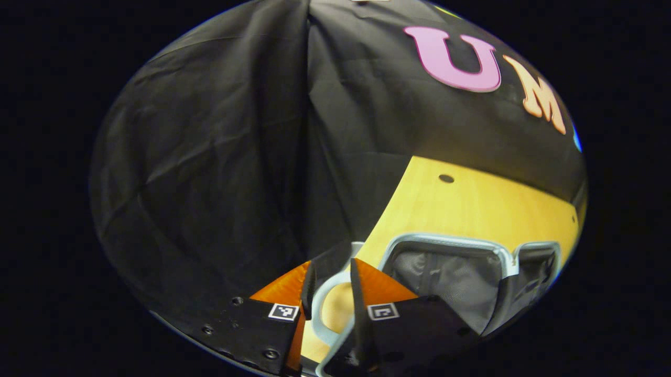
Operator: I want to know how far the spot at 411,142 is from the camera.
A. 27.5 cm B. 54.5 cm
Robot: B.
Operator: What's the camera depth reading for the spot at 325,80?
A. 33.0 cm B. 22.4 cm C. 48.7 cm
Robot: C.
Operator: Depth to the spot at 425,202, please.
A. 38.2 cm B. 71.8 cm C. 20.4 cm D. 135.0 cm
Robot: A.
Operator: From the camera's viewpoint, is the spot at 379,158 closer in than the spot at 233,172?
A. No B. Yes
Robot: A.
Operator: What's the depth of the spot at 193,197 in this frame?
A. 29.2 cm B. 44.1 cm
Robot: A.
